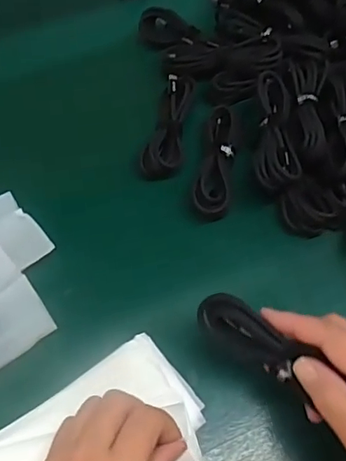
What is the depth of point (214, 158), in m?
0.430
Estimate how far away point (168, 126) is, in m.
0.449
